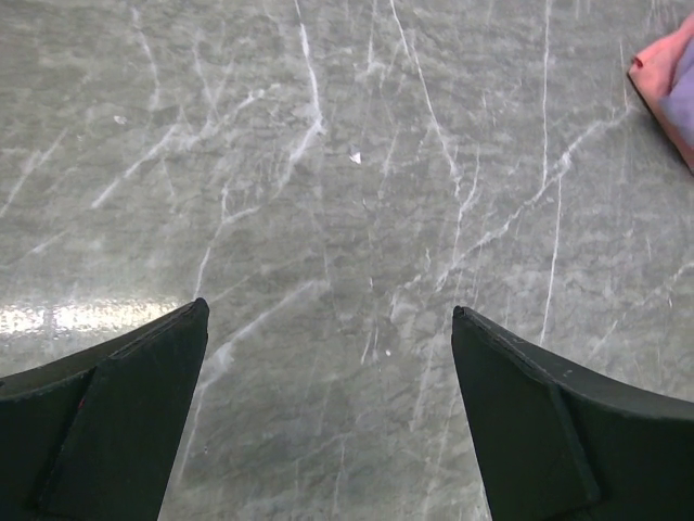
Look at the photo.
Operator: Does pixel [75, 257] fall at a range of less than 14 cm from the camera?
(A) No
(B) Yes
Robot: A
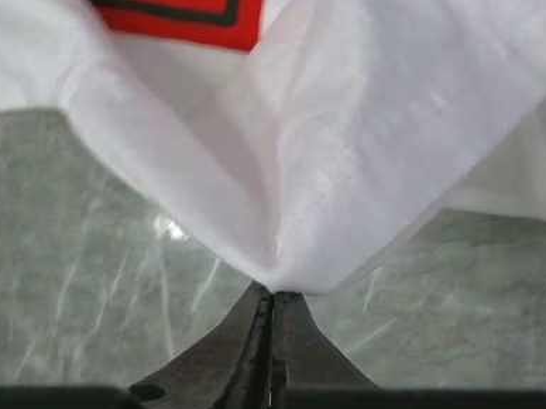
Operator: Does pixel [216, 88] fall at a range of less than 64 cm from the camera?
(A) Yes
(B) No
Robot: A
